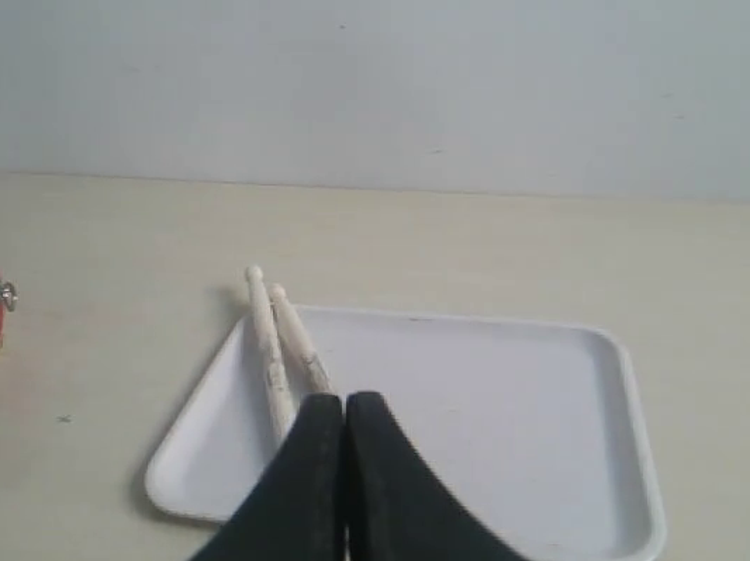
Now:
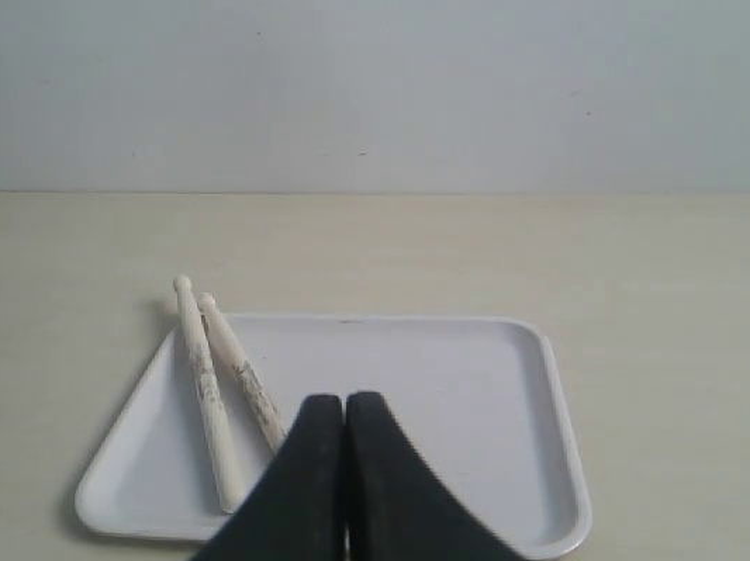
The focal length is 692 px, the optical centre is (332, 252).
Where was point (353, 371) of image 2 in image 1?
[422, 370]
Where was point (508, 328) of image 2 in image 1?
[584, 335]
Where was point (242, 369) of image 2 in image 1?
[310, 360]
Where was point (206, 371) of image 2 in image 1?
[274, 361]
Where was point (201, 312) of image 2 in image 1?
[271, 303]
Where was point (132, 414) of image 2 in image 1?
[202, 398]
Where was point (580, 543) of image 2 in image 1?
[653, 559]
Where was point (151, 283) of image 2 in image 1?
[222, 271]
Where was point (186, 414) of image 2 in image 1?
[253, 401]
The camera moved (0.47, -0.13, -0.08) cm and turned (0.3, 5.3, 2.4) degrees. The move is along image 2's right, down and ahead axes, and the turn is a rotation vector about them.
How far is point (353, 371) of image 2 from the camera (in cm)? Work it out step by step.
Same point in image 1: (422, 370)
Lens distortion: small
With the camera's turn undone = (422, 370) rotated by (-0.3, -5.3, -2.4) degrees = (362, 370)
Shift in x = 362 − 353 = 9 px, too small to triangulate
Estimated depth ≈ 45.4 cm
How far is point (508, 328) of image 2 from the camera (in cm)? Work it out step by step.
Same point in image 1: (584, 335)
Lens distortion: small
With the camera's turn undone = (584, 335) rotated by (-0.3, -5.3, -2.4) degrees = (517, 327)
Shift in x = 517 − 508 = 9 px, too small to triangulate
Estimated depth ≈ 47.9 cm
